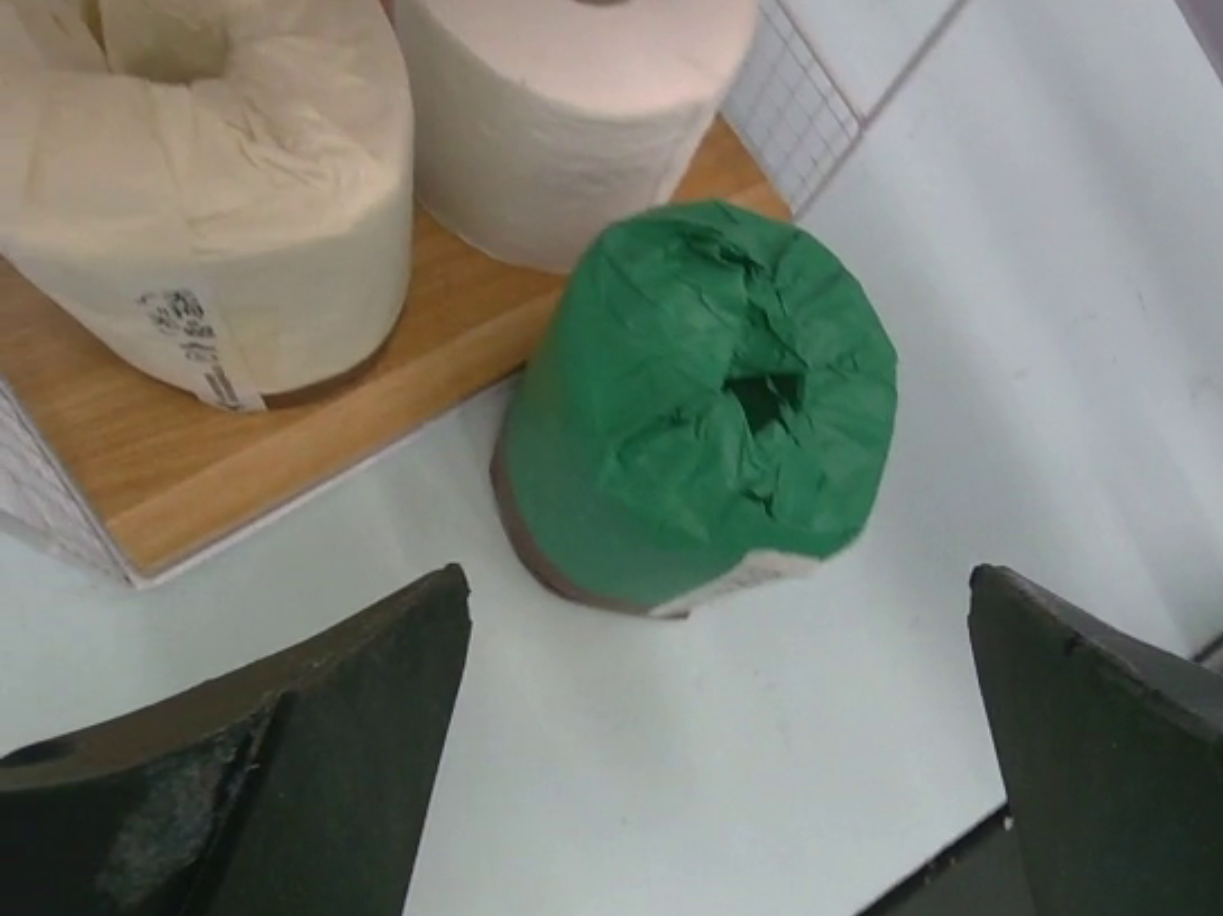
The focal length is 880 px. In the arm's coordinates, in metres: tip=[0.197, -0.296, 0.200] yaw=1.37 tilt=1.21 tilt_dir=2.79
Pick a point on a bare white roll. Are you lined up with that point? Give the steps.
Bare white roll: pixel (571, 63)
Going straight down, the gripper lands at: (535, 680)
Error right in the image: about -0.018 m, after correcting for the viewing angle (in raw pixels, the point is right of the landing spot)
Error up in the image: about 0.170 m
Image right, in the arm's axes = (cos(yaw), sin(yaw)) = (cos(1.37), sin(1.37)) = (0.199, 0.980)
Image up, in the arm's axes = (-sin(yaw), cos(yaw)) = (-0.980, 0.199)
Move = error right * image right + error up * image up = -0.018 * (0.199, 0.980) + 0.170 * (-0.980, 0.199) = (-0.170, 0.016) m
New position = tip + move = (0.197, -0.296) + (-0.170, 0.016) = (0.027, -0.280) m
Distance to move = sqrt((-0.170)^2 + 0.016^2) = 0.171 m
Lined up (within 0.02 m)? 0.171 >= 0.02, so no
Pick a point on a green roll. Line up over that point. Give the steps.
Green roll: pixel (696, 441)
Going straight down, the gripper lands at: (535, 680)
Error right in the image: about 0.017 m
Error up in the image: about 0.050 m
Image right, in the arm's axes = (cos(yaw), sin(yaw)) = (cos(1.37), sin(1.37)) = (0.199, 0.980)
Image up, in the arm's axes = (-sin(yaw), cos(yaw)) = (-0.980, 0.199)
Move = error right * image right + error up * image up = 0.017 * (0.199, 0.980) + 0.050 * (-0.980, 0.199) = (-0.046, 0.027) m
New position = tip + move = (0.197, -0.296) + (-0.046, 0.027) = (0.151, -0.269) m
Distance to move = sqrt((-0.046)^2 + 0.027^2) = 0.053 m
Already lined up (within 0.02 m)? 0.053 >= 0.02, so no
